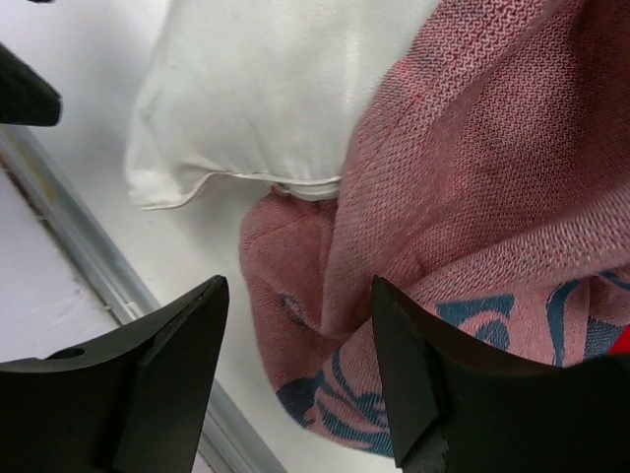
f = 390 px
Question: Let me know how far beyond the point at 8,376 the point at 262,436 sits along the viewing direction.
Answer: ~0.270 m

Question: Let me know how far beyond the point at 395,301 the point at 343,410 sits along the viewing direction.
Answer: ~0.066 m

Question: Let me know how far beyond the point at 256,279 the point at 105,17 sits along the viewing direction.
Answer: ~0.083 m

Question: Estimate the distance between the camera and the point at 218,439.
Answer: ~0.317 m

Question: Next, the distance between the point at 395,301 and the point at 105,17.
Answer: ~0.321 m

